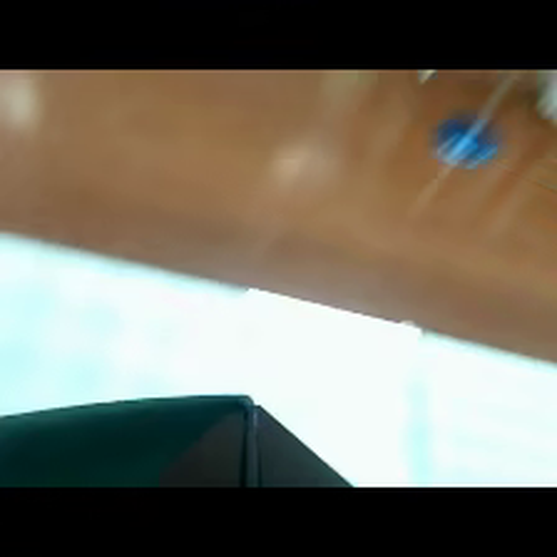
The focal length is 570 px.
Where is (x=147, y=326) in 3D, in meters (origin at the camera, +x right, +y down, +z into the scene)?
(-0.117, 0.022, 0.709)

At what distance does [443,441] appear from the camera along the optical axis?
0.720m

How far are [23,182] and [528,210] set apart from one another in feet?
2.608

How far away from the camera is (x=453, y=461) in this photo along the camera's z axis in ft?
2.326

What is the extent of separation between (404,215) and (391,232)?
0.038 m

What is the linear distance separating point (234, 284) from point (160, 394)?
19.2 centimetres

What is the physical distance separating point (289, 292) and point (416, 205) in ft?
0.928

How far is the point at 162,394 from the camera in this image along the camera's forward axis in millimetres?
668

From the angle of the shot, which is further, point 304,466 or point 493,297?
point 493,297

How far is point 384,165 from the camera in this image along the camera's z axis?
902mm

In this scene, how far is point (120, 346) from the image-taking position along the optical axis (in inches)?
27.01

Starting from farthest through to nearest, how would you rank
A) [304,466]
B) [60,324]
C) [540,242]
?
[540,242], [60,324], [304,466]

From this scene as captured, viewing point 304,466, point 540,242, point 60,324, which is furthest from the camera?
point 540,242

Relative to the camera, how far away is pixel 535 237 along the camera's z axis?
3.095 feet

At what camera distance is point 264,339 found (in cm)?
73.9

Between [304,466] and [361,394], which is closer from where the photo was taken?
[304,466]

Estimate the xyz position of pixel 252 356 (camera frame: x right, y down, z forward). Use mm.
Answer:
(13, 60, 721)

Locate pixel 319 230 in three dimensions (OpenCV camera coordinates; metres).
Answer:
(0.117, -0.120, 0.860)

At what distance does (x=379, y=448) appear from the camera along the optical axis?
69.1 centimetres

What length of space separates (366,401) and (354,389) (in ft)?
0.071

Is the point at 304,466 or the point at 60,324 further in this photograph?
the point at 60,324

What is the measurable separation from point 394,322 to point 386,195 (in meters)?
0.221

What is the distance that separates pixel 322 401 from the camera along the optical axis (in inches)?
27.91
